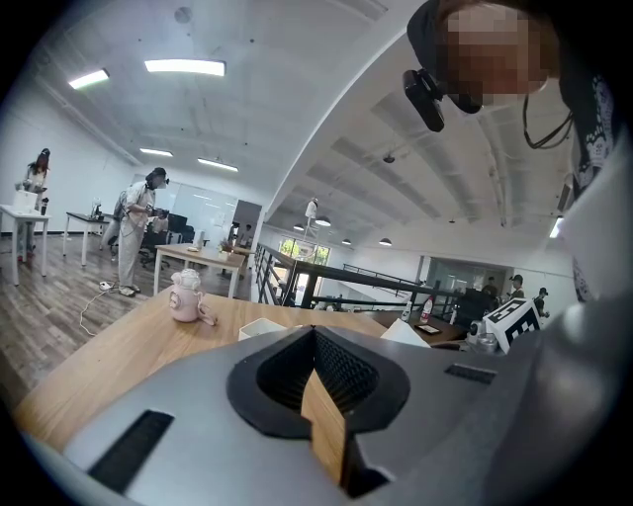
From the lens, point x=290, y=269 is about 1.02 m away.
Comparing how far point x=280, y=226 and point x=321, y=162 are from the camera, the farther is point x=280, y=226.
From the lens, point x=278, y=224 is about 6.13 m away.
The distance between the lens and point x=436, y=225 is 4.85 m.
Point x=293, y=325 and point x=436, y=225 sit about 6.61 m from each other.
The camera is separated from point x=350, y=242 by 6.26 m.
